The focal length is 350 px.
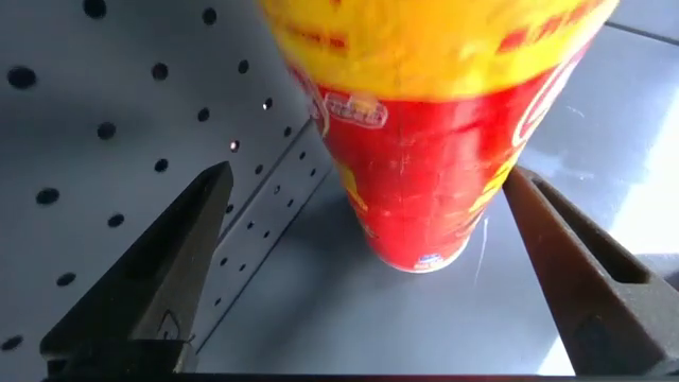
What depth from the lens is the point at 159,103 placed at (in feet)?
0.363

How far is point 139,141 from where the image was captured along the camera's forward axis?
11.1cm

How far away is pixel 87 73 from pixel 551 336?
0.222 meters

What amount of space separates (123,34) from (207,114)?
40 millimetres

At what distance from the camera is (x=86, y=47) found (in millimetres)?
87

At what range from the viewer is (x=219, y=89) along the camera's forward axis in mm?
126

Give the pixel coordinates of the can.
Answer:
(424,159)

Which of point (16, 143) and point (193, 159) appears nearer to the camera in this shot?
point (16, 143)

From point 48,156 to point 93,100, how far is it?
0.019 m

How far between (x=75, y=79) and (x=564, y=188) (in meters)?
0.236

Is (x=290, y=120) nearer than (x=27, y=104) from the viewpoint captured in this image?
No

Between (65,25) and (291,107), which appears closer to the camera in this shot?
(65,25)

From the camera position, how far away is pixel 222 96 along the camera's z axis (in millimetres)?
129

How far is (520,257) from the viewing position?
0.197m

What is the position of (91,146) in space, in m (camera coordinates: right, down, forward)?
(-0.071, -0.014, 0.100)

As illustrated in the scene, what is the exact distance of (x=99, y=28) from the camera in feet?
0.285

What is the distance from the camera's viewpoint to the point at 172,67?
4.25 inches

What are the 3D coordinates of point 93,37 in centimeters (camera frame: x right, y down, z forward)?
(-6.2, -4.0, 8.7)
